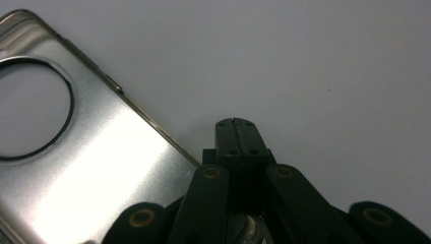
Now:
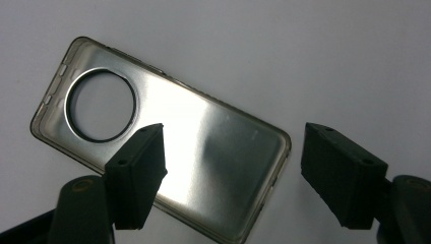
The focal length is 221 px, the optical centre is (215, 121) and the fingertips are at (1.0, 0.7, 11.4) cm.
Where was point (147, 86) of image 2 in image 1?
[95, 102]
